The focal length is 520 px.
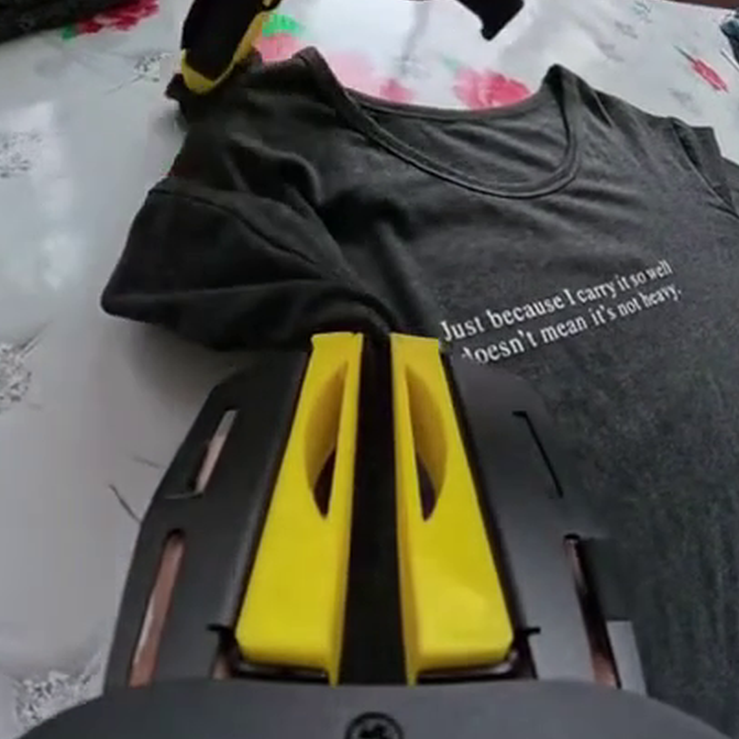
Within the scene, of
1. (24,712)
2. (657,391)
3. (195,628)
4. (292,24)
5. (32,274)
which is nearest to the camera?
(195,628)

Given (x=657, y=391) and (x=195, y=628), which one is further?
(x=657, y=391)

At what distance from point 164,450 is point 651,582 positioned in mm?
268

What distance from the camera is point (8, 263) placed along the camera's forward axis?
23.4 centimetres

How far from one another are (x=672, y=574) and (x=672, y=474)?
62 millimetres

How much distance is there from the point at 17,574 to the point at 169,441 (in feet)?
0.307

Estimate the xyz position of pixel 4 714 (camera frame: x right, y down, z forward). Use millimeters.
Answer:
(-156, 149, 159)

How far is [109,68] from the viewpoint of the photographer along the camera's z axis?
30.4 cm

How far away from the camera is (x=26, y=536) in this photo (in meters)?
0.192

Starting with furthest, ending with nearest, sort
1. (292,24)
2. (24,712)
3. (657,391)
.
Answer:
1. (292,24)
2. (657,391)
3. (24,712)

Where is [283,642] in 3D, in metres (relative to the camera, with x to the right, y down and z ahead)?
(-0.012, 0.037, 0.064)

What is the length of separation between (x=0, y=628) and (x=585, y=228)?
1.396ft

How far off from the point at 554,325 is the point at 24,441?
296 millimetres

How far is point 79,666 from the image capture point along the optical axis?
179 mm

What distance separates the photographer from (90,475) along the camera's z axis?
0.211 meters

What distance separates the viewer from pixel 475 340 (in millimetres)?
284

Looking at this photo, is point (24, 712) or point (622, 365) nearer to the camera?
point (24, 712)

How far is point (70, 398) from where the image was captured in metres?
0.220

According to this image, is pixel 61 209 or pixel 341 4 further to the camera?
pixel 341 4

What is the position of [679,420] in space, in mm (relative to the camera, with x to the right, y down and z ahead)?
(202, 36, 300)

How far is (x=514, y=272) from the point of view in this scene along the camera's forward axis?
0.314 meters

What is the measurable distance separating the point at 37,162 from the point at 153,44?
0.141 metres

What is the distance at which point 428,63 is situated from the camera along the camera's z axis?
39.5 centimetres
